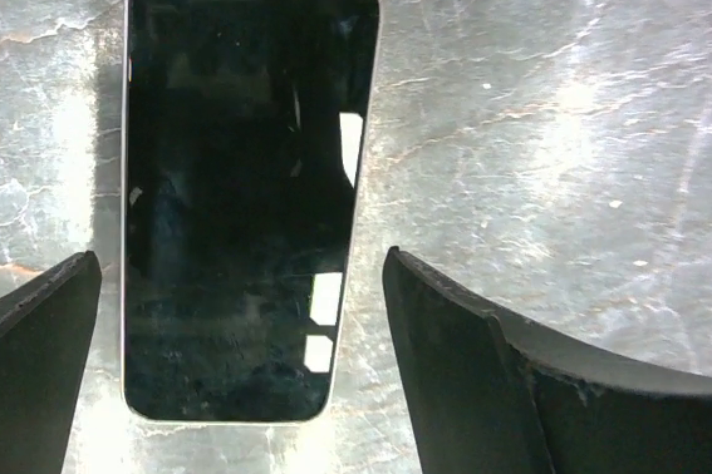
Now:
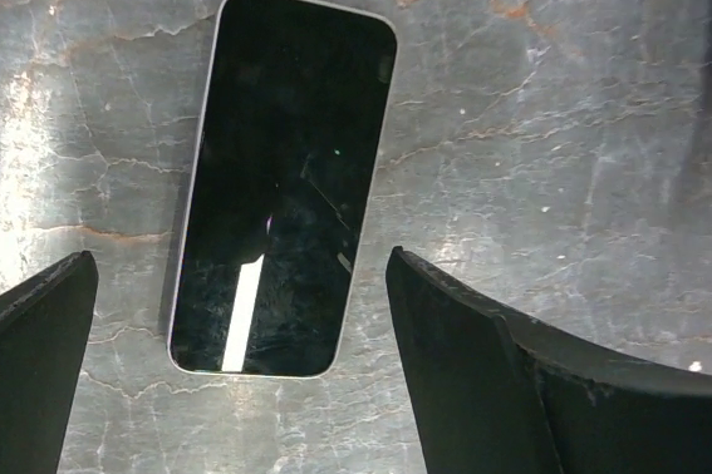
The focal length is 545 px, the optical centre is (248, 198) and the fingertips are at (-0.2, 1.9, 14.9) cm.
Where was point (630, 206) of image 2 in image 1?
out of view
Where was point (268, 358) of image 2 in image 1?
[244, 403]
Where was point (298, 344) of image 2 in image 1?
[279, 388]
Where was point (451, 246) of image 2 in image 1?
[479, 259]
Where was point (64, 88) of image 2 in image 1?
out of view
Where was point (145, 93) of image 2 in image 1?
[57, 105]
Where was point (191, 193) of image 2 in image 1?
[123, 220]
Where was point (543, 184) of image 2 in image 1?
[611, 172]
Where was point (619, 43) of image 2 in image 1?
out of view
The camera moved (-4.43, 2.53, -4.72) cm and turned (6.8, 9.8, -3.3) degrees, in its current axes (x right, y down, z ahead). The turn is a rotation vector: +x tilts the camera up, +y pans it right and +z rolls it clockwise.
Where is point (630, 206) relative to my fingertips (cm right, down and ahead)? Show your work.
Match in image 1: out of view, so can't triangulate
Depth ≈ 25.2 cm
Right of the camera ≈ 17.9 cm
Down from the camera ≈ 0.4 cm
From the fingertips = (right, down, depth) - fingertips = (17.9, 0.4, 25.2) - (-0.2, 1.9, 14.9) = (18.1, -1.5, 10.3) cm
If I closed now, would that point be between the fingertips? no
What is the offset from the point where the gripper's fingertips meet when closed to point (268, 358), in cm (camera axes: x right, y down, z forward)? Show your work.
Match in image 1: (244, 403)
Lens distortion: small
Corrected for the turn = (244, 403) rotated by (-6.8, -9.8, 3.3) degrees = (132, 482)
Shift in x = 132 - 268 = -136 px
Pixels from centre = 132 - 248 = -116 px
Depth = (focal length · move right - pixels from centre · move ahead) / shift = (545 · (-4.43) - (-116) · (-4.72)) / (-136) = (-2414.35 - 547.52) / (-136) = -2961.87 / (-136) = 21.8 cm
Right of the camera = (x - centre x) · depth / focal length = (268 - 248) · 21.8 / 545 = 0.8 cm
Down from the camera = (y - centre y) · depth / focal length = (358 - 198) · 21.8 / 545 = 6.4 cm
From the fingertips = (right, down, depth) - fingertips = (0.8, 6.4, 21.8) - (-0.2, 1.9, 14.9) = (1.0, 4.5, 6.9) cm
If I closed now, would that point be between the fingertips? no
